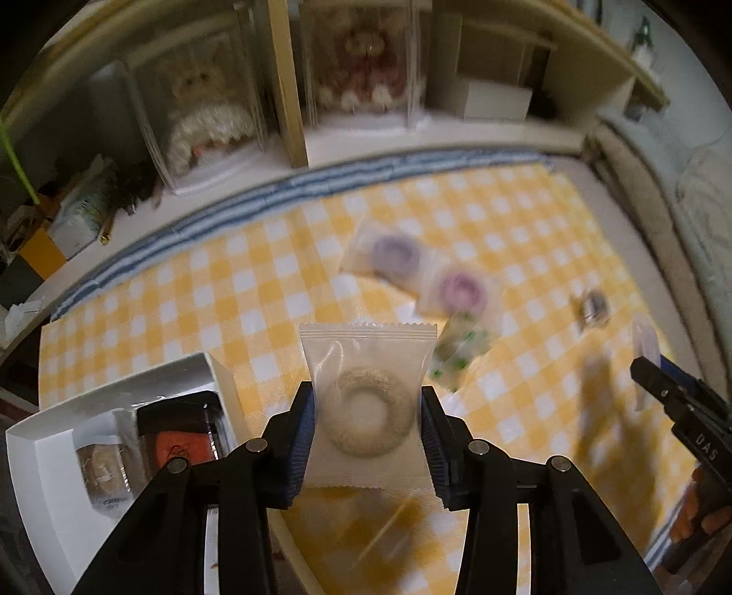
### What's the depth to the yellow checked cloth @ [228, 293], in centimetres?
23.4 centimetres from the camera.

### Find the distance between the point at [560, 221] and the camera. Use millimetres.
The depth is 290 millimetres.

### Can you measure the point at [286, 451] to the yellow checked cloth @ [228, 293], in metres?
About 0.199 metres, straight-line.

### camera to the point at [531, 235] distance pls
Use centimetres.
Depth: 27.5 centimetres.

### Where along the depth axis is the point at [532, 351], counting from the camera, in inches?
It's roughly 8.8 inches from the lens.

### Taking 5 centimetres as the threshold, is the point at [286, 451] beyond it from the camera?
yes

